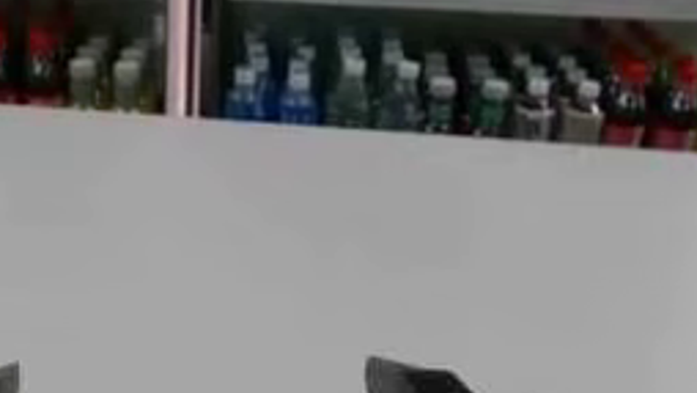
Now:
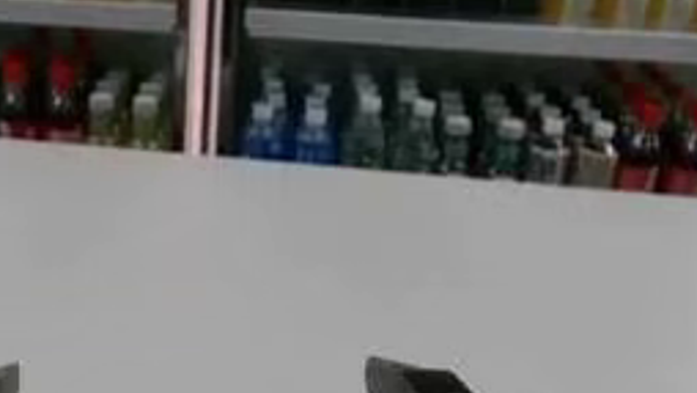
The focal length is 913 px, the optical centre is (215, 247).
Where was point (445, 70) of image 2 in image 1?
[429, 30]
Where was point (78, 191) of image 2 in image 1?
[45, 153]
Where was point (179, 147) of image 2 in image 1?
[161, 110]
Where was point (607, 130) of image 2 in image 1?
[593, 89]
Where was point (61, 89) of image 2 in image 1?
[42, 56]
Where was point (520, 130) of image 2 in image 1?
[505, 91]
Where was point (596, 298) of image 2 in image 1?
[570, 253]
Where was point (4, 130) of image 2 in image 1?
out of view
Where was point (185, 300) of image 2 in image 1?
[151, 262]
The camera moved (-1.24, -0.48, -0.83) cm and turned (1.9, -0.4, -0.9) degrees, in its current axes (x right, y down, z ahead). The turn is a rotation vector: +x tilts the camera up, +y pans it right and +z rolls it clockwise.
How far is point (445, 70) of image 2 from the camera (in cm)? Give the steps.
Same point in image 1: (429, 30)
Lens distortion: small
With the camera's turn undone = (429, 30) rotated by (-1.9, 0.4, 0.9) degrees = (437, 65)
Shift in x = 437 - 445 = -8 px, too small to triangulate
Depth ≈ 155.1 cm
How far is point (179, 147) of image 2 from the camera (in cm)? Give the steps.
Same point in image 1: (161, 110)
Lens distortion: small
With the camera's turn undone = (161, 110) rotated by (-1.9, 0.4, 0.9) degrees = (170, 140)
Shift in x = 170 - 179 = -9 px, too small to triangulate
Depth ≈ 134.3 cm
